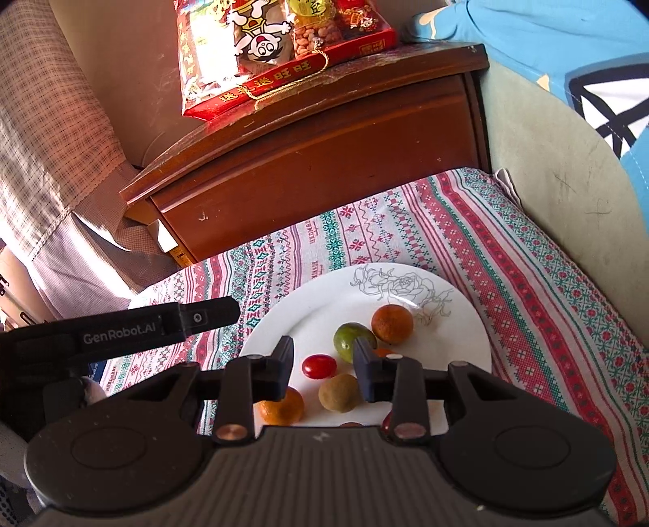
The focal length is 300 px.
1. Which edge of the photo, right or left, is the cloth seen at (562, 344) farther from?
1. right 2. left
2.
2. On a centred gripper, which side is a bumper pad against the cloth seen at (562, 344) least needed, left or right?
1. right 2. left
2.
